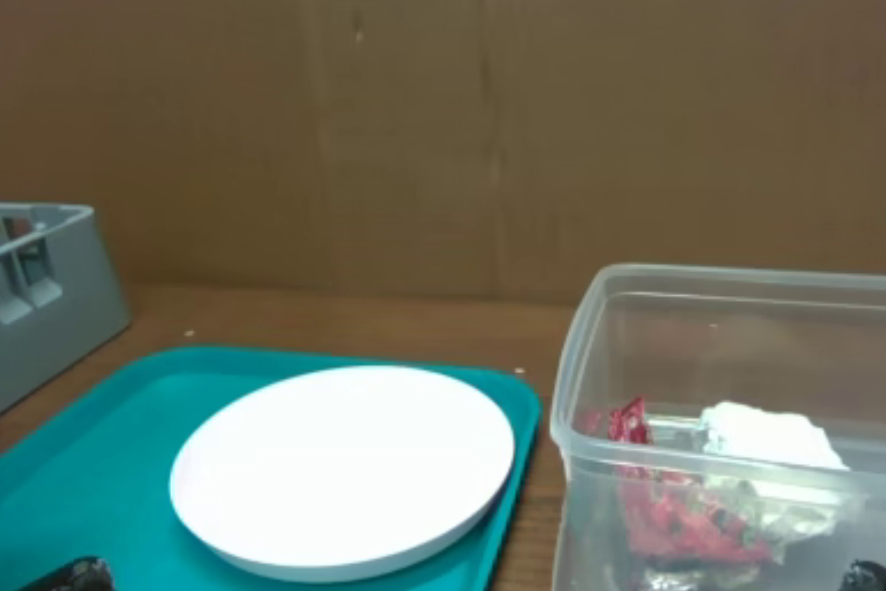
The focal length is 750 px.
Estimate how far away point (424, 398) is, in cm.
46.4
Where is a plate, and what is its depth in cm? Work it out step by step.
Location: (346, 467)
Endpoints: (171, 499), (515, 450)
Size in pixels = √((515 - 171)² + (499 - 450)²) = 347 px
Physical size ≈ 18.0 cm
Depth = focal length × physical size / size in pixels = 750 × 18.0 / 347 = 38.9 cm
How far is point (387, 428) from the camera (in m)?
0.45
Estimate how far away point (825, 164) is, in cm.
53.3
